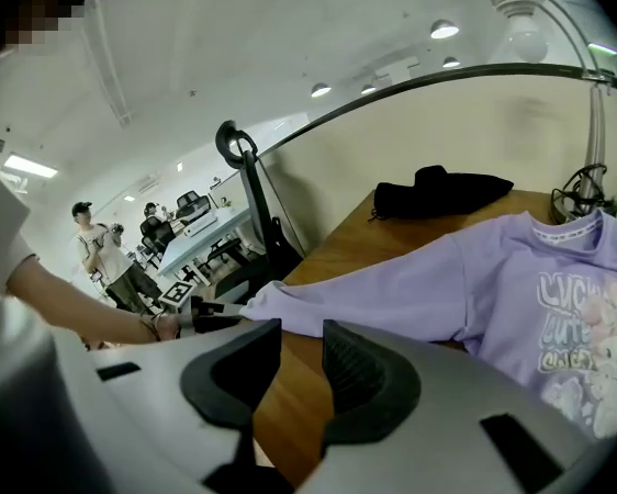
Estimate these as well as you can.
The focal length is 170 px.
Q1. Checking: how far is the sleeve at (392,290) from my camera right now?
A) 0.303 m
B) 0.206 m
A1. B

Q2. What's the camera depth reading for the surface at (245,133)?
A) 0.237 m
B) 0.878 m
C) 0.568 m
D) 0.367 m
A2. C

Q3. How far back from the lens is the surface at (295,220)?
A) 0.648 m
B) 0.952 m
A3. B

